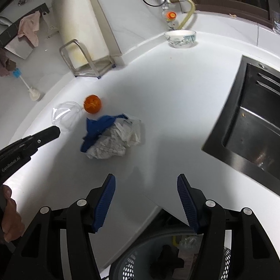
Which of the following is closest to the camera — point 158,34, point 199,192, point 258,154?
point 199,192

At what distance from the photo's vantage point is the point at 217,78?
243mm

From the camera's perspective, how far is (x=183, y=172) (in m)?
0.163

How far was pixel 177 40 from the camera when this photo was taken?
343 millimetres

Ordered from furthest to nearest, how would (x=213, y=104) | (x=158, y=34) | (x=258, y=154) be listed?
(x=158, y=34) > (x=213, y=104) > (x=258, y=154)

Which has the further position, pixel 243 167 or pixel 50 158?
pixel 50 158

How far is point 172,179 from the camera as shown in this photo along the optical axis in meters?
0.163

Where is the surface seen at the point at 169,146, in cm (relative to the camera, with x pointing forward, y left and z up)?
(18.9, -4.4, -1.0)

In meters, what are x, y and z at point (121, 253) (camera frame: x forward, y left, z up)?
(0.125, 0.026, -0.149)

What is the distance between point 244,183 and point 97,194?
17.2 centimetres

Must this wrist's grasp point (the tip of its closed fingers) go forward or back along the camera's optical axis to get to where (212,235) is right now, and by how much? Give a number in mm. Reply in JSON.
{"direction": "back", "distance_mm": 82}

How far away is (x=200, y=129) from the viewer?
189 mm

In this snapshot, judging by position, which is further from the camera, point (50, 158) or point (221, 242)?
point (50, 158)

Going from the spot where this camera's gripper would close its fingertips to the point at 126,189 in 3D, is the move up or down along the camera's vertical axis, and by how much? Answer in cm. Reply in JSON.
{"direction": "down", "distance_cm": 2.4}

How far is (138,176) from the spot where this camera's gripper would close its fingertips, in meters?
0.053

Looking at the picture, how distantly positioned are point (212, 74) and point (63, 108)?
0.438m

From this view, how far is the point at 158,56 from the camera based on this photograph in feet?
1.235

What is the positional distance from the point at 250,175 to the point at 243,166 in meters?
0.016

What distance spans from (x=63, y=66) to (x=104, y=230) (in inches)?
24.14

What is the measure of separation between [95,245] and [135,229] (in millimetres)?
68

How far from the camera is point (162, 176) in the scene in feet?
0.554

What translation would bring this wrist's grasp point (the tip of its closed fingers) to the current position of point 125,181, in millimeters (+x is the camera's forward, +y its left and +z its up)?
(53, 28, -15)

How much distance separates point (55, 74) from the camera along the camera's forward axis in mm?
435

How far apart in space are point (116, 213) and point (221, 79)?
1.090 ft

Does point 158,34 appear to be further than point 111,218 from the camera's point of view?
Yes

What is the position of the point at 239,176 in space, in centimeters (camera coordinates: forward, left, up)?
(13.4, -13.0, -4.6)

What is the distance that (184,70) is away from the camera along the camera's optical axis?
290 mm
